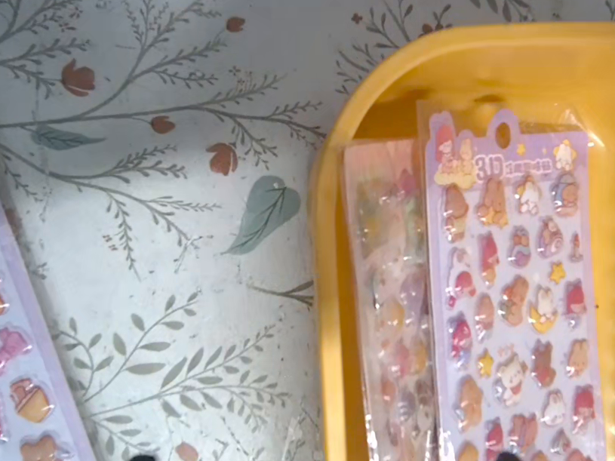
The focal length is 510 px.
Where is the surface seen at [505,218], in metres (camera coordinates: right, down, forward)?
(0.072, -0.005, 0.183)

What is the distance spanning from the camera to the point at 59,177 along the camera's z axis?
0.179 metres

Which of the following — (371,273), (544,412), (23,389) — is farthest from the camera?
(544,412)

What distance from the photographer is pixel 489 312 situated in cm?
18.5

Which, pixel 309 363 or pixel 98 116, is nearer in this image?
pixel 98 116

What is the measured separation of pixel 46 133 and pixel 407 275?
5.18 inches

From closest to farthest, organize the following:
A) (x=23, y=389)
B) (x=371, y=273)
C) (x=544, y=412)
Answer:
(x=371, y=273) → (x=23, y=389) → (x=544, y=412)

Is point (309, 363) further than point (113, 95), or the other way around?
point (309, 363)

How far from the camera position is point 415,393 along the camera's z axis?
0.173m

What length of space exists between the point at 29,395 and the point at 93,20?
4.86 inches

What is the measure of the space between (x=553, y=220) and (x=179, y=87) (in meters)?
0.149

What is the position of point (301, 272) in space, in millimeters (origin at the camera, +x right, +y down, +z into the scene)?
(-2, 15, 201)

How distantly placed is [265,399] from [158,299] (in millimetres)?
55

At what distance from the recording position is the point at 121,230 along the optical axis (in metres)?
0.185

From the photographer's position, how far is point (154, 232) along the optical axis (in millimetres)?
187

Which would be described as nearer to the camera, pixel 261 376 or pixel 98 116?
pixel 98 116

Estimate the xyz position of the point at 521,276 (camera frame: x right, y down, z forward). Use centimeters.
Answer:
(8.0, 1.6, 19.0)

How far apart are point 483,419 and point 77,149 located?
0.172 meters

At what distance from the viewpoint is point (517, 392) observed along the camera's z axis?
19.7cm

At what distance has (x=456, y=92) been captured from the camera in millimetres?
170

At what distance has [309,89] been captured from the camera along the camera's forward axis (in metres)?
0.193

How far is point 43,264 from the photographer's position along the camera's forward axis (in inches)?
7.13

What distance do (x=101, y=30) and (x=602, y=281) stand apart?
0.225 meters
